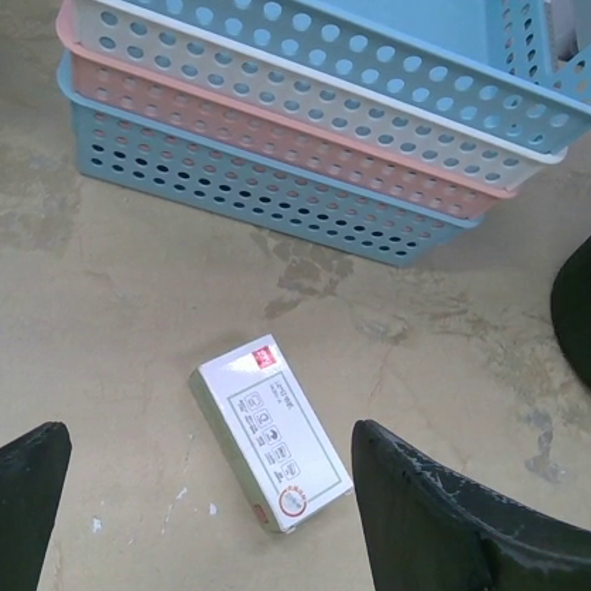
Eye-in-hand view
the small white box length (cm): 11.0
the small white box aperture needed (cm): 6.2
the small white box distance from lens (cm): 33.3
